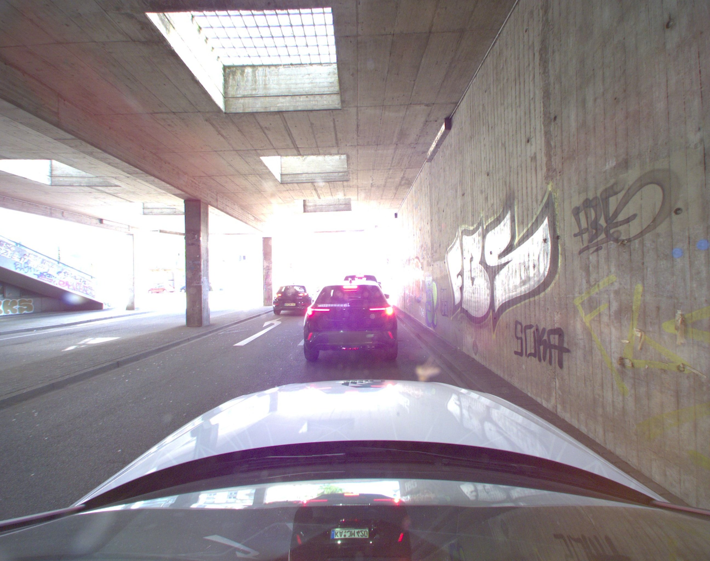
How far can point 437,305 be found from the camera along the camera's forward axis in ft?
22.8

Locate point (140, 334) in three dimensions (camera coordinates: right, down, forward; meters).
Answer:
(-6.09, 1.53, 7.37)

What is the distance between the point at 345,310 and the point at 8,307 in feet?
60.7

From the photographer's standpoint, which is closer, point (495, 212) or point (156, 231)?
point (495, 212)

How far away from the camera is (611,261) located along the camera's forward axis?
2.16m

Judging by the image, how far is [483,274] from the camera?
440 cm

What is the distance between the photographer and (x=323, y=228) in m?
16.6

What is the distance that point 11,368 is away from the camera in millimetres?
4508

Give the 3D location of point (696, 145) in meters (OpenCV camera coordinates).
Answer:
(2.03, -0.79, 1.60)

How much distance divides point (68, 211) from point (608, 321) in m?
18.6

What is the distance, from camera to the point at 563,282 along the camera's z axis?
105 inches

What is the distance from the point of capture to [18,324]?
35.1 ft

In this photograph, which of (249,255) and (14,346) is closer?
(14,346)

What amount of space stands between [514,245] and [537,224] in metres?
0.50

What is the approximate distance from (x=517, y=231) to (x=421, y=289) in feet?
17.7

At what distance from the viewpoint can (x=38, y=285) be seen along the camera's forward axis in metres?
13.0

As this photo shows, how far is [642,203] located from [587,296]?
841 millimetres

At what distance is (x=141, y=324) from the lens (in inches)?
391

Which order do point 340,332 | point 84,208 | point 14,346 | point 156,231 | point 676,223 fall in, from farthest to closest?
1. point 156,231
2. point 84,208
3. point 14,346
4. point 340,332
5. point 676,223

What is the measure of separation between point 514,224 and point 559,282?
3.33 feet

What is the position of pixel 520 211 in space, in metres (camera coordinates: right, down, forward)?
(2.01, -0.83, 3.33)

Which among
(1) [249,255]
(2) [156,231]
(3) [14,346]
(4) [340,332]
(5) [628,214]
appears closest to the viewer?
(5) [628,214]

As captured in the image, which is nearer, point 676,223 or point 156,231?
point 676,223
